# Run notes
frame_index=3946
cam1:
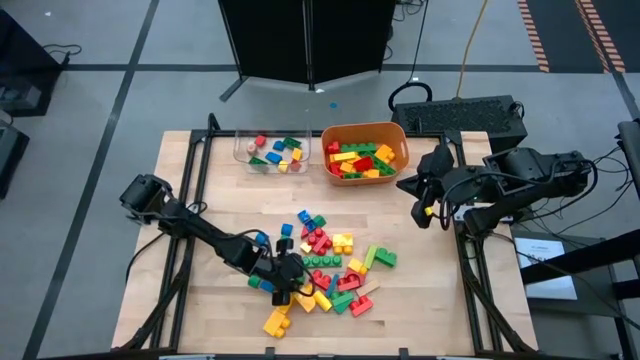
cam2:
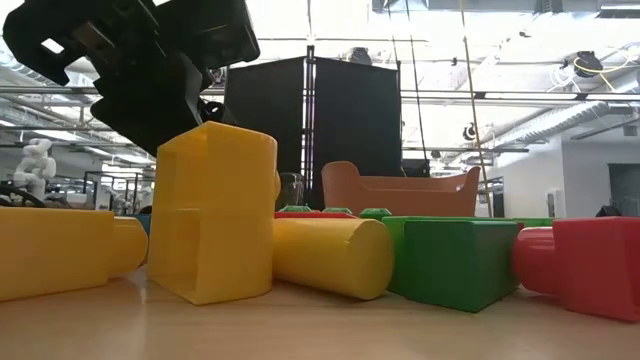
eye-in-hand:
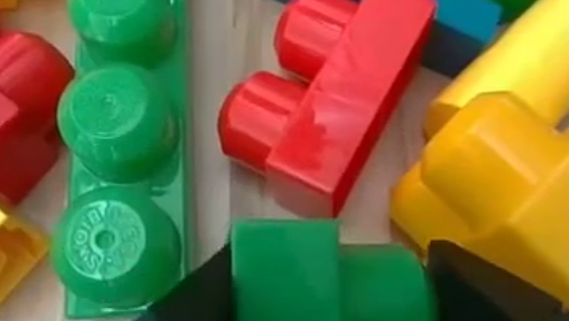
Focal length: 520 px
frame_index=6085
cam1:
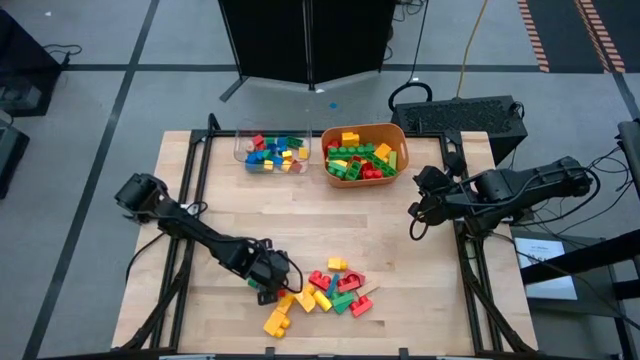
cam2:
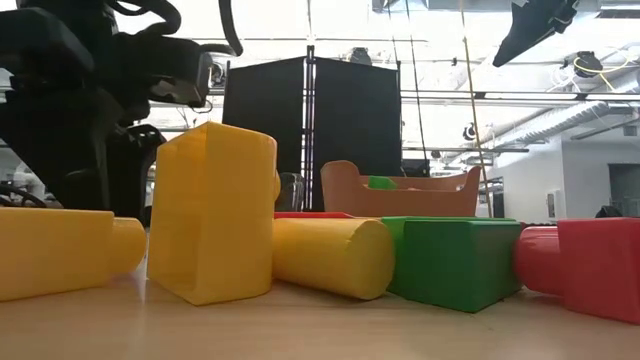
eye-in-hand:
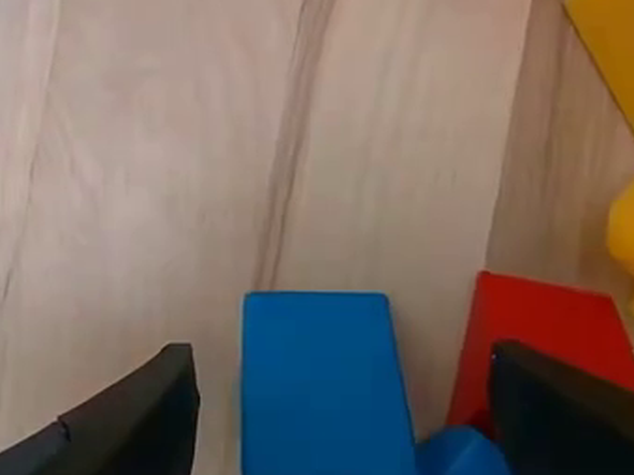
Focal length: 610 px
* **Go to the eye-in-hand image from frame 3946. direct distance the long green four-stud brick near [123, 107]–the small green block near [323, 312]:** 7 cm
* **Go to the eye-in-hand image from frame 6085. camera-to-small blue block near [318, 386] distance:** 10 cm
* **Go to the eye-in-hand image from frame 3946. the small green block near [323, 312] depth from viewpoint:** 8 cm
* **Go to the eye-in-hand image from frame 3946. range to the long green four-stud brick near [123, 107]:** 12 cm
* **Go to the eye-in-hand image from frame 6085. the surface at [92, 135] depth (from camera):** 11 cm
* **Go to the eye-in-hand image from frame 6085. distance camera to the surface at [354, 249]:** 11 cm
